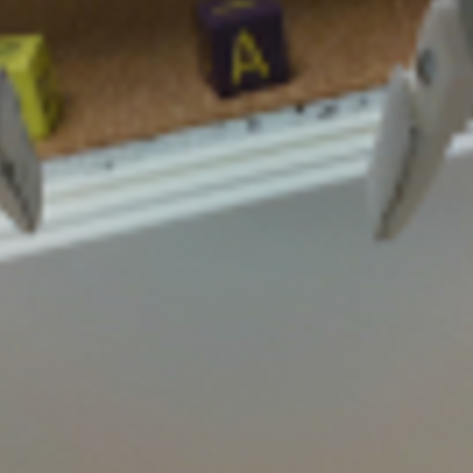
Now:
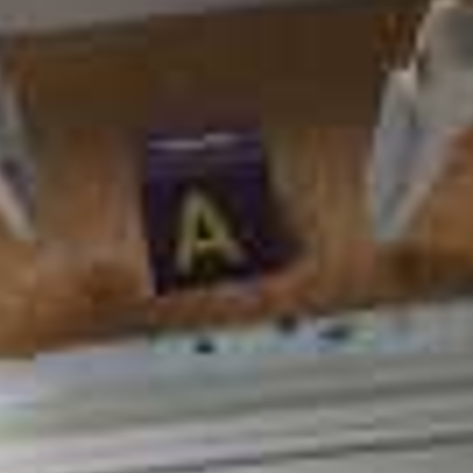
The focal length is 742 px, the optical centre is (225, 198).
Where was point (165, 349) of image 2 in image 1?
[231, 127]
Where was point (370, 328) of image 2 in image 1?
[347, 105]
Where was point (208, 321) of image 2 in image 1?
[255, 108]
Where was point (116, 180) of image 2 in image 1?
[161, 50]
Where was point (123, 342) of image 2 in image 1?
[208, 124]
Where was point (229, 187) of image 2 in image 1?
[260, 28]
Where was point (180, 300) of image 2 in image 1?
[234, 102]
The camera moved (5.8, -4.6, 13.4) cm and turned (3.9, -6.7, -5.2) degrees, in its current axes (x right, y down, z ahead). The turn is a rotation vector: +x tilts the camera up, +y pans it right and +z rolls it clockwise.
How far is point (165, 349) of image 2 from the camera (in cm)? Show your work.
Same point in image 1: (231, 127)
Lens distortion: small
Without the rotation = (231, 127) rotated by (-3.9, 6.7, 5.2) degrees = (322, 182)
Parallax in y = 182 - 349 = -167 px
Pixels from centre = 182 - 198 = -16 px
Depth = (focal length · move down - pixels from centre · move ahead) / parallax = (742 · (-4.6) - (-16) · 13.4) / (-167) = (-3413.2 - (-214.4)) / (-167) = -3198.8 / (-167) = 19.2 cm
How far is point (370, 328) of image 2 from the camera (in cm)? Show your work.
Same point in image 1: (347, 105)
Lens distortion: small
Without the rotation = (347, 105) rotated by (-3.9, 6.7, 5.2) degrees = (443, 170)
Parallax in y = 170 - 328 = -158 px
Pixels from centre = 170 - 198 = -28 px
Depth = (focal length · move down - pixels from centre · move ahead) / parallax = (742 · (-4.6) - (-28) · 13.4) / (-158) = (-3413.2 - (-375.2)) / (-158) = -3038 / (-158) = 19.2 cm
